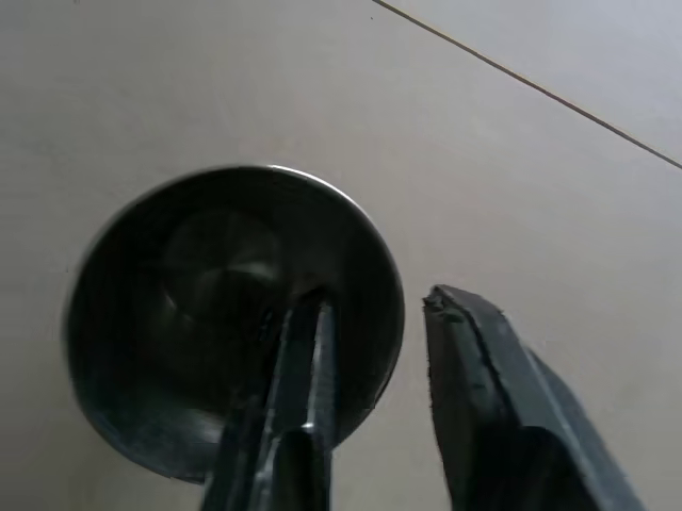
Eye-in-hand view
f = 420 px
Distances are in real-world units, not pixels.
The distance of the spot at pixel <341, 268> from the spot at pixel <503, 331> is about 4.4cm.
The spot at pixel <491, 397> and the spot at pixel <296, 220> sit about 6.3cm from each other.
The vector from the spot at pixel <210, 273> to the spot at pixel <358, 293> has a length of 4.1cm.
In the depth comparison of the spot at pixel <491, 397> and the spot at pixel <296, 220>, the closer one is the spot at pixel <491, 397>.
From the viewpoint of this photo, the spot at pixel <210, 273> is 11.1cm away.
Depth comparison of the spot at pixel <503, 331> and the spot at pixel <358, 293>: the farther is the spot at pixel <358, 293>.
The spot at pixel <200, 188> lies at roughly 9.7cm from the camera.
